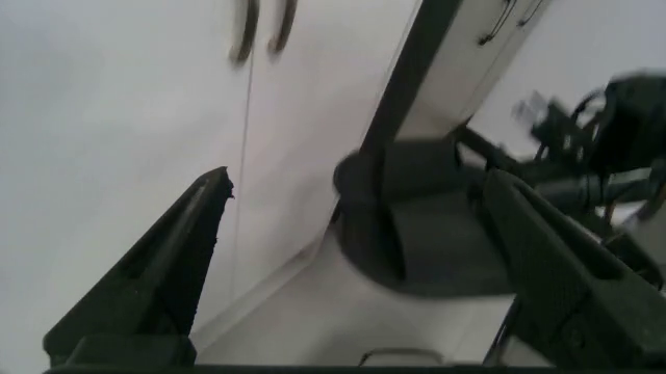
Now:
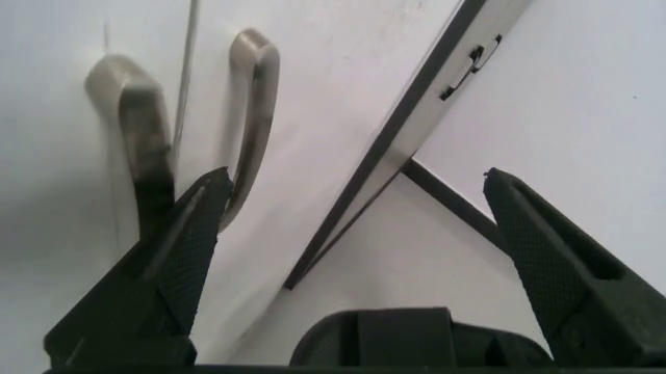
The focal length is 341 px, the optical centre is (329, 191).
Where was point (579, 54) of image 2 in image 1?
out of view
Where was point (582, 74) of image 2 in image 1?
out of view
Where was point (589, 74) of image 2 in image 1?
out of view
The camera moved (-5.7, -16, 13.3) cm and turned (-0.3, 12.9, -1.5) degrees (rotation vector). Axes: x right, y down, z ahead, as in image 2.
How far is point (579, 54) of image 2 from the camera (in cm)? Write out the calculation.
Match in image 1: out of view, so can't triangulate
Depth by eye ≈ 78.7 cm
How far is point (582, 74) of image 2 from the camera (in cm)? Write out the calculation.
Match in image 1: out of view, so can't triangulate
Depth by eye ≈ 79.8 cm
